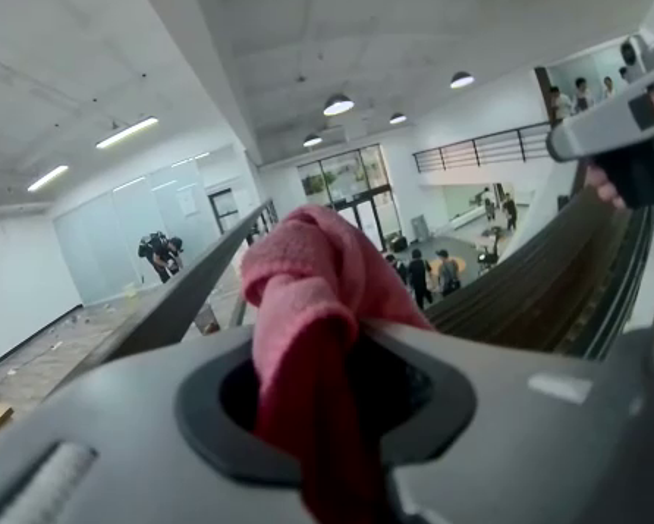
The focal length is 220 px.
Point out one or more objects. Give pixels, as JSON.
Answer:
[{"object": "rail", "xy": [531, 267]}]

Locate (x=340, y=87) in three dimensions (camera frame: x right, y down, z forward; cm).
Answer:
(42.6, -446.8, 454.7)

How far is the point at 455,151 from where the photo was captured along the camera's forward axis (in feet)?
19.211

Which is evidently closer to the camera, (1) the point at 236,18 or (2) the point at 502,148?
(1) the point at 236,18

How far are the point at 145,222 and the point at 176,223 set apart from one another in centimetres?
70.8

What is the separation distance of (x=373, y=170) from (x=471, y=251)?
15.064 ft

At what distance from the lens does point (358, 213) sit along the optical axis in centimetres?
825.5

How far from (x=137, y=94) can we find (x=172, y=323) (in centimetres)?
454.9

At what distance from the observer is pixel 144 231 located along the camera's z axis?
373.2cm

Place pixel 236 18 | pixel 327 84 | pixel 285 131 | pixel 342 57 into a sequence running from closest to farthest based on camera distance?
1. pixel 236 18
2. pixel 342 57
3. pixel 327 84
4. pixel 285 131

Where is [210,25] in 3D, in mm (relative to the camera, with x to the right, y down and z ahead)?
(-679, -1315, 697)

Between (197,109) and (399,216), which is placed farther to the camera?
(399,216)

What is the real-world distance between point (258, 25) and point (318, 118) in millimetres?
4000

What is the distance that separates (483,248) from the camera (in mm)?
6279

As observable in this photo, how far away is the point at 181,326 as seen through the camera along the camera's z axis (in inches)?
13.31

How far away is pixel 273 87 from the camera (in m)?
3.727

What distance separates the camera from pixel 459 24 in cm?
245.9

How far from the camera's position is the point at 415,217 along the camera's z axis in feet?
28.272
